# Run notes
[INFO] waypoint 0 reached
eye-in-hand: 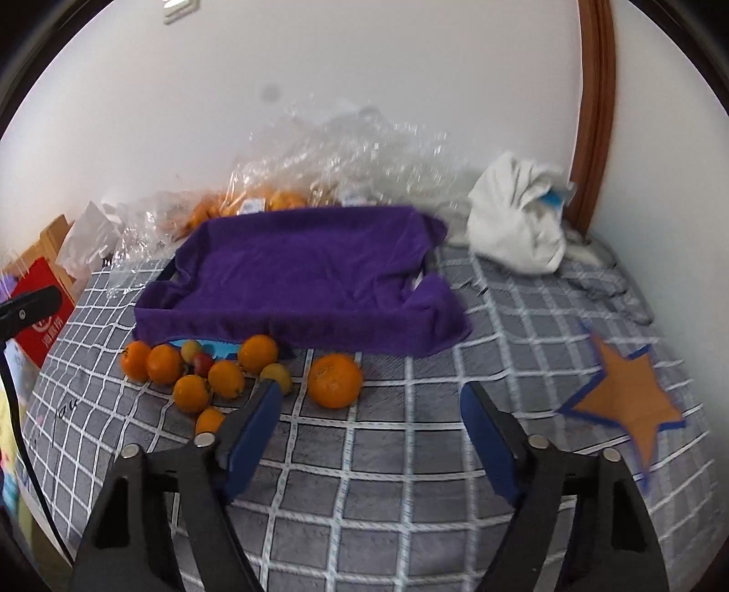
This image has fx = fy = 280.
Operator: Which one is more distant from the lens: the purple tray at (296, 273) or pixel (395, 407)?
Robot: The purple tray at (296, 273)
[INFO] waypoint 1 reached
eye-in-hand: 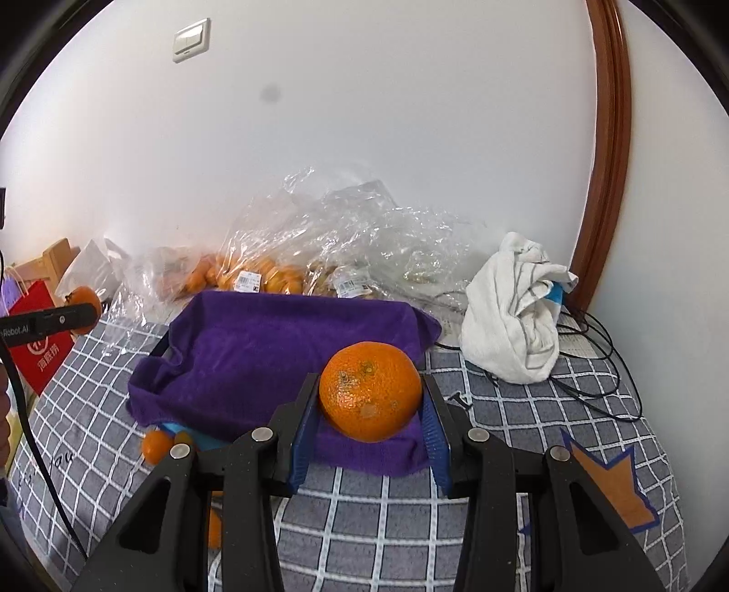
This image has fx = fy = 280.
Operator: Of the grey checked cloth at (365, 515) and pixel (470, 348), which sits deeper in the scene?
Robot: Pixel (470, 348)
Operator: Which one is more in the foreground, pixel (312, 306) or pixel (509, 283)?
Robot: Pixel (509, 283)
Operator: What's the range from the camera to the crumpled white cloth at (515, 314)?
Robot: 11.9 inches
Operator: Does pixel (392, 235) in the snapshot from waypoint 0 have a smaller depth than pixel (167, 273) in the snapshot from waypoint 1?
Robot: Yes
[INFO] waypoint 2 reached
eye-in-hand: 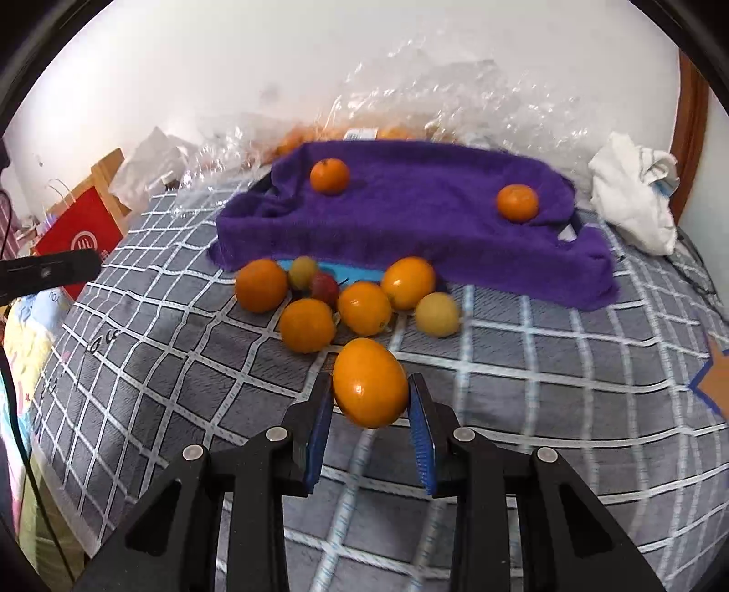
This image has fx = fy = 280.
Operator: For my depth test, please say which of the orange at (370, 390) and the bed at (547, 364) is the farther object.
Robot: The bed
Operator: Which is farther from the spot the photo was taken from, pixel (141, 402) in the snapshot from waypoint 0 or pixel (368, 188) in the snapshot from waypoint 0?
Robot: Pixel (368, 188) in the snapshot from waypoint 0
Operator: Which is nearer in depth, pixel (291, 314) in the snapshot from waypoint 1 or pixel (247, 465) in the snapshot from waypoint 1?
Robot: Pixel (247, 465) in the snapshot from waypoint 1
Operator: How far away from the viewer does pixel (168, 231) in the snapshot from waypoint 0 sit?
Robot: 14.7 inches
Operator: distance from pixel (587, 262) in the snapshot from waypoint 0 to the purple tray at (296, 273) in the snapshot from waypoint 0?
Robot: 16.6 inches
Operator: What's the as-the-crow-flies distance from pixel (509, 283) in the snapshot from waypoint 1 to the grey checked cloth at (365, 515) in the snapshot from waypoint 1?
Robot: 11.6 inches
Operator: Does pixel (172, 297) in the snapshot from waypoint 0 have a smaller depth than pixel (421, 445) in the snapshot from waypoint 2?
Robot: No
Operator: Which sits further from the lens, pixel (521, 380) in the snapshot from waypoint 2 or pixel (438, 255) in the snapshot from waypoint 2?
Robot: Pixel (438, 255) in the snapshot from waypoint 2
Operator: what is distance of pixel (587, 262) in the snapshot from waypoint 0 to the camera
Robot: 13.0 inches
